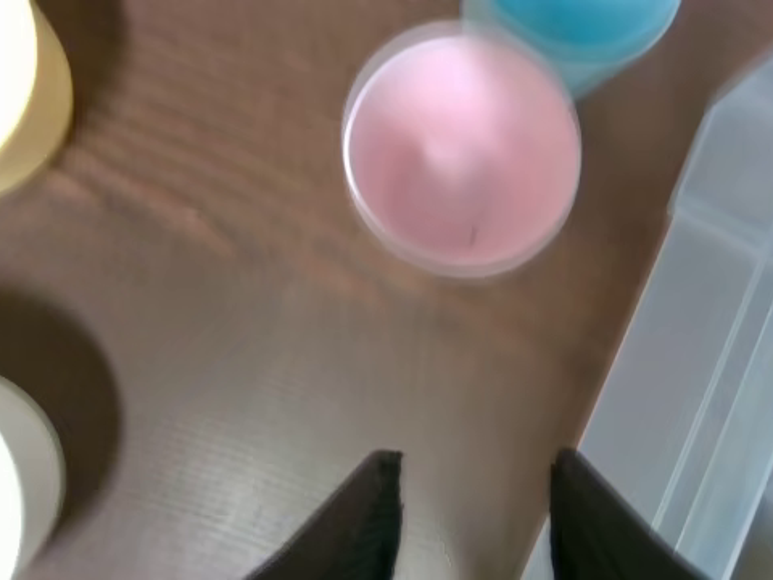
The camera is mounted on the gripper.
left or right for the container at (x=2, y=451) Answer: It's left for the container at (x=2, y=451).
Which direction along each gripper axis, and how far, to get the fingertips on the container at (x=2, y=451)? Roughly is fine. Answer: It's 6 inches to the left, 2 inches down and 2 inches forward.
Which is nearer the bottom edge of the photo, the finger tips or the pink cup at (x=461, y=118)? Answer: The finger tips are closer to the bottom edge than the pink cup at (x=461, y=118).
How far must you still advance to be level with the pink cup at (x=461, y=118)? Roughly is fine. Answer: The pink cup at (x=461, y=118): 5 inches.
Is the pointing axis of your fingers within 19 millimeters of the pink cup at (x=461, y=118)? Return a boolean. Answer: False
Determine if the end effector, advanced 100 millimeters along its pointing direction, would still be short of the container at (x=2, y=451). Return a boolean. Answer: False
